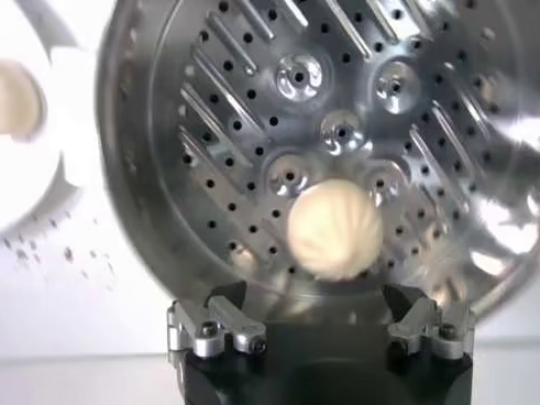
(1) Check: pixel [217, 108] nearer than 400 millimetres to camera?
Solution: Yes.
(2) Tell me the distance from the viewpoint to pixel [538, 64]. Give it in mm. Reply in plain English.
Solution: About 242 millimetres.
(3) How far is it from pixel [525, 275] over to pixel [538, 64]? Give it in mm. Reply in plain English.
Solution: Roughly 148 millimetres.
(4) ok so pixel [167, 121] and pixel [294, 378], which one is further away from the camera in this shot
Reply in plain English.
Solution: Pixel [167, 121] is further.
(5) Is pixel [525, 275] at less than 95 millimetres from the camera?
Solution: No.
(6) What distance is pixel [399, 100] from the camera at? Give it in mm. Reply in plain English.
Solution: The depth is 272 millimetres.
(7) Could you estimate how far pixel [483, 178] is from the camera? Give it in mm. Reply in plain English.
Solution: About 286 millimetres.
